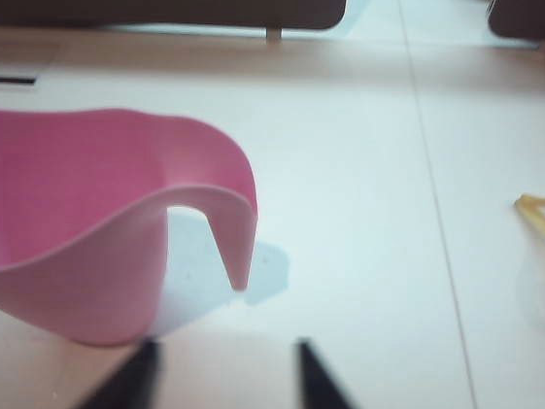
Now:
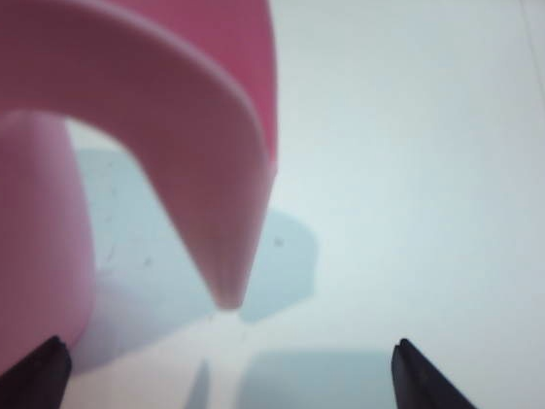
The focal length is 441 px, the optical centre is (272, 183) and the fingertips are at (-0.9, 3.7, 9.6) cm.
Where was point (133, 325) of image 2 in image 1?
[182, 312]
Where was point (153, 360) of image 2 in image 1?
[194, 330]
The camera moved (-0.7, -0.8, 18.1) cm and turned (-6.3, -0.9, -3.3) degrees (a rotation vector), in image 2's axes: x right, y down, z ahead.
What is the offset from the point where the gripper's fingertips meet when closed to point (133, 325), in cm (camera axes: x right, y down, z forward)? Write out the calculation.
Match in image 1: (182, 312)
Lens distortion: small
With the camera's turn undone = (182, 312) rotated by (6.3, 0.9, 3.3) degrees = (186, 256)
Disparity in y = 256 - 325 = -69 px
Pixels from centre = 256 - 183 = 73 px
Depth = (focal length · move down - pixels from centre · move ahead) / disparity = (441 · (-0.8) - 73 · 18.1) / (-69) = (-352.8 - 1321.3) / (-69) = -1674.1 / (-69) = 24.3 cm
Right of the camera = (x - centre x) · depth / focal length = (133 - 272) · 24.3 / 441 = -7.7 cm
Down from the camera = (y - centre y) · depth / focal length = (325 - 183) · 24.3 / 441 = 7.8 cm
Offset = (right, down, depth) - fingertips = (-7.7, 7.8, 24.3) - (-0.9, 3.7, 9.6) = (-6.8, 4.1, 14.7) cm
If I closed now, would that point be between the fingertips? no
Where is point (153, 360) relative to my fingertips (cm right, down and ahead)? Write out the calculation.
Match in image 1: (194, 330)
Lens distortion: small
With the camera's turn undone = (194, 330) rotated by (6.3, 0.9, 3.3) degrees = (197, 273)
Disparity in y = 273 - 360 = -87 px
Pixels from centre = 273 - 183 = 90 px
Depth = (focal length · move down - pixels from centre · move ahead) / disparity = (441 · (-0.8) - 90 · 18.1) / (-87) = (-352.8 - 1629) / (-87) = -1981.8 / (-87) = 22.8 cm
Right of the camera = (x - centre x) · depth / focal length = (153 - 272) · 22.8 / 441 = -6.2 cm
Down from the camera = (y - centre y) · depth / focal length = (360 - 183) · 22.8 / 441 = 9.2 cm
Offset = (right, down, depth) - fingertips = (-6.2, 9.2, 22.8) - (-0.9, 3.7, 9.6) = (-5.3, 5.5, 13.2) cm
If I closed now, would that point be between the fingertips? no
